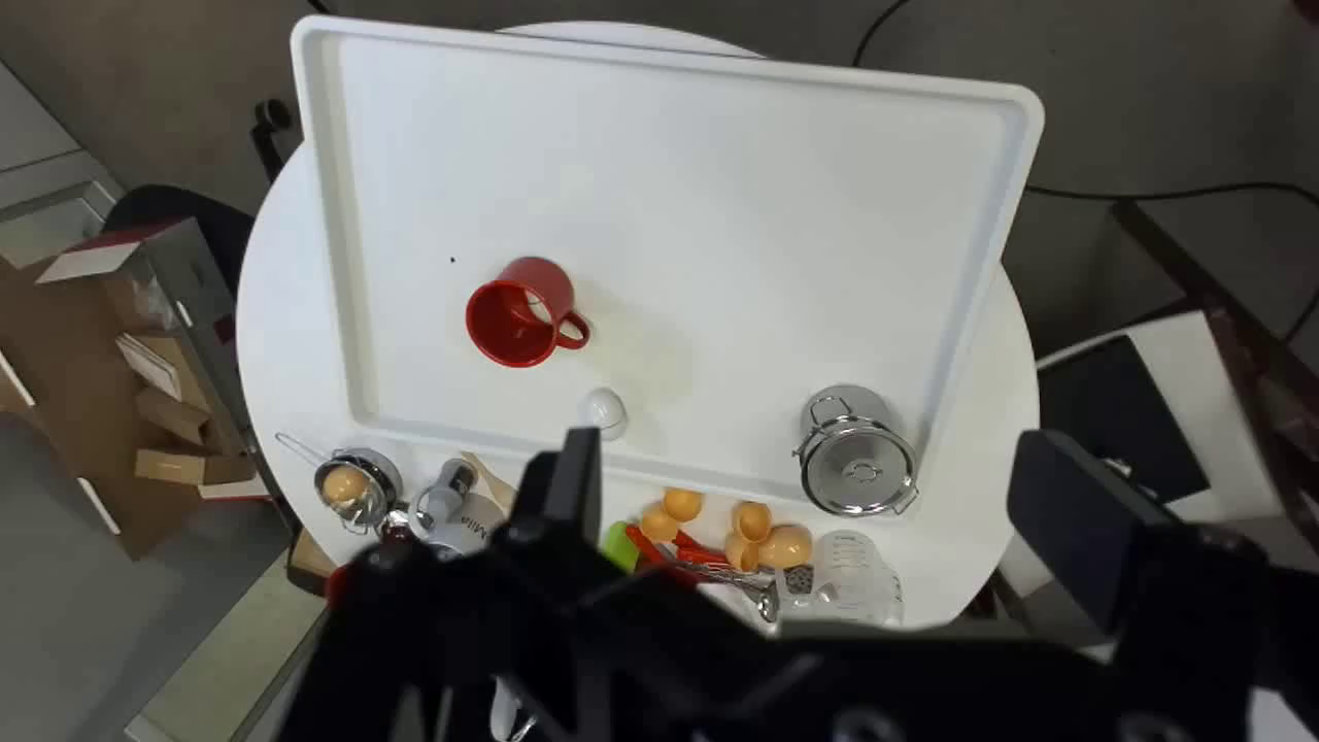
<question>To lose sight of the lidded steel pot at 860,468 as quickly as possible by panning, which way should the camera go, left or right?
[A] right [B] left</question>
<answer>B</answer>
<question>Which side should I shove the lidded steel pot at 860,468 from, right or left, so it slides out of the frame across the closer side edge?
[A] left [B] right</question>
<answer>A</answer>
